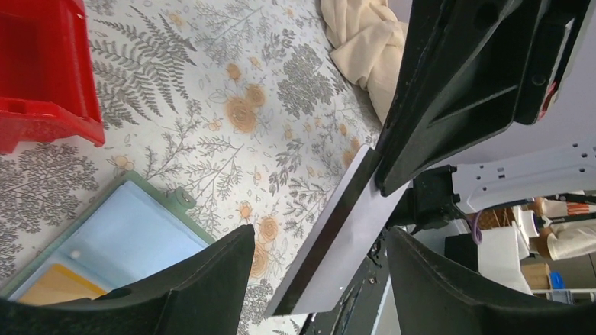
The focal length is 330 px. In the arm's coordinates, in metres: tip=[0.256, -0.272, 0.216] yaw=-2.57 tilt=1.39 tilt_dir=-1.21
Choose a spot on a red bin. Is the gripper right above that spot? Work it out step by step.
Red bin: pixel (50, 112)
Where the gripper would land: (320, 227)
Error right in the picture ≈ -0.096 m
Error up in the picture ≈ 0.070 m
Picture right, in the arm's axes = (cos(yaw), sin(yaw)) = (cos(-2.57), sin(-2.57)) = (-0.841, -0.541)
Picture up, in the arm's axes = (-sin(yaw), cos(yaw)) = (0.541, -0.841)
Move = error right · picture right + error up · picture up = -0.096 · (-0.841, -0.541) + 0.070 · (0.541, -0.841) = (0.119, -0.007) m
New position = tip + move = (0.256, -0.272) + (0.119, -0.007) = (0.375, -0.279) m
Length of the move = √(0.119² + (-0.007)²) = 0.119 m
Lined up (within 0.02 m)? 0.119 ≥ 0.02, so no
